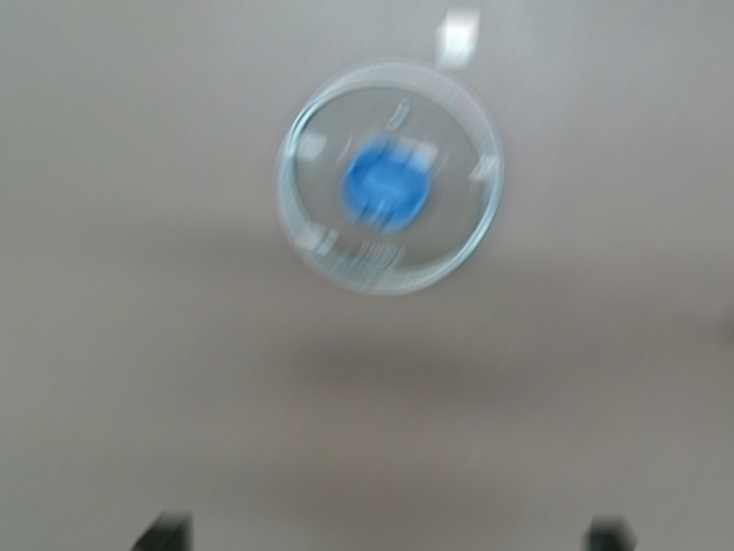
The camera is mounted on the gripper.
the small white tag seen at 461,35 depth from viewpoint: 503 mm
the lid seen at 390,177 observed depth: 515 mm
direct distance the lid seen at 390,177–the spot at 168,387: 261 mm
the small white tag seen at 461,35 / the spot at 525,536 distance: 432 mm
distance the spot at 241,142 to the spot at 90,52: 129 mm
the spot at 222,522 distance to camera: 612 mm
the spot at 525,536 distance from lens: 591 mm
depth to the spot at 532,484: 579 mm
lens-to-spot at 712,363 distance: 542 mm
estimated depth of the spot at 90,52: 529 mm
